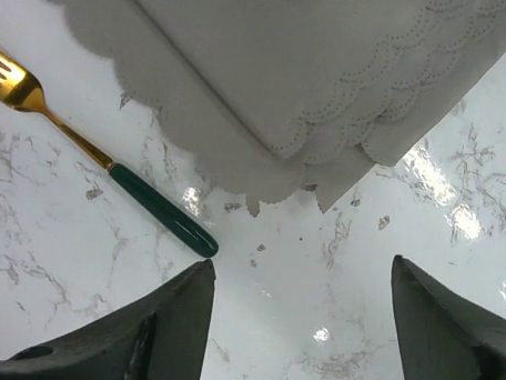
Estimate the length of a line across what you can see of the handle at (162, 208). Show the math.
Physical span ≈ 8.2 cm
Endpoints: (112, 165), (215, 254)
Span in pixels = sqrt((215 - 112)^2 + (254 - 165)^2) = 136 px
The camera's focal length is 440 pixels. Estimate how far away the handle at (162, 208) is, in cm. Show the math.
Depth = focal length * physical span / span in pixels = 440 * 8.2 / 136 = 26.5 cm
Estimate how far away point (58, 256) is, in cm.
27.3
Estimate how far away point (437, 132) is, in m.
0.296
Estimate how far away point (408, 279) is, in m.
0.122
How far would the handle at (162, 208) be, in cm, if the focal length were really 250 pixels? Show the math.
Depth = focal length * physical span / span in pixels = 250 * 8.2 / 136 = 15.1 cm
